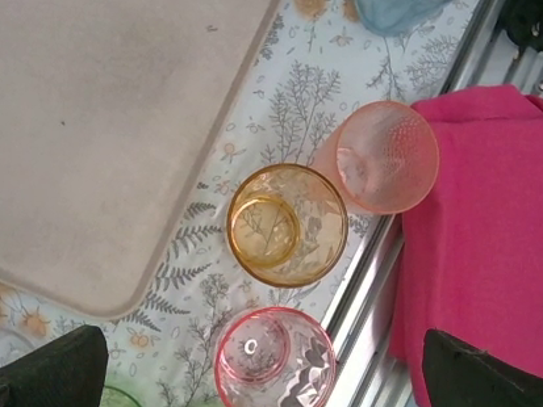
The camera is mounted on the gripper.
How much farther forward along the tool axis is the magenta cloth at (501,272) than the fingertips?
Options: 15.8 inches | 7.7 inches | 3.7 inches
7.7 inches
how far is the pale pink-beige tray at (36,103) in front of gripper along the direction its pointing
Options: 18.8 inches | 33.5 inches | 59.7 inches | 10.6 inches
10.6 inches
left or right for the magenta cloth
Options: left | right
right
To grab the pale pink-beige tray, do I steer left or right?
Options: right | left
left
